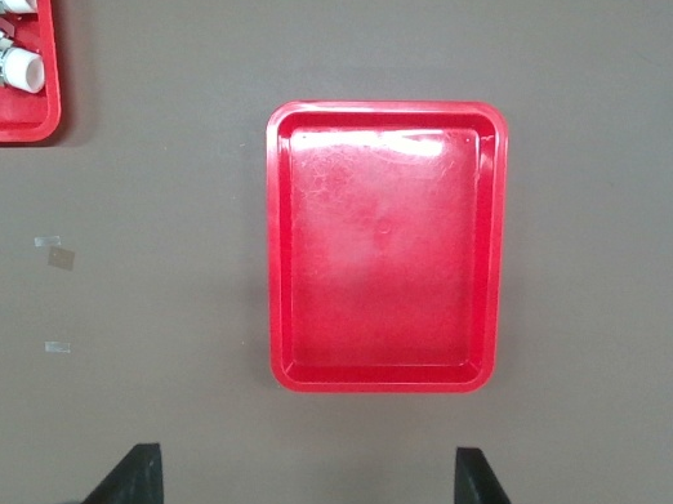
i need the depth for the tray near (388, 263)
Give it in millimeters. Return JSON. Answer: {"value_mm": 593}
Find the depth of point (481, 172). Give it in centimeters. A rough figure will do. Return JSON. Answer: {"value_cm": 57}
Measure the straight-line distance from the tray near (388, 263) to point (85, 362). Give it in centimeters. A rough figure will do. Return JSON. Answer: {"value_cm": 39}
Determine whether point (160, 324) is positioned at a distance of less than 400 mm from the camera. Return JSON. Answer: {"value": false}
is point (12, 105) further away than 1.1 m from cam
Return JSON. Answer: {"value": false}
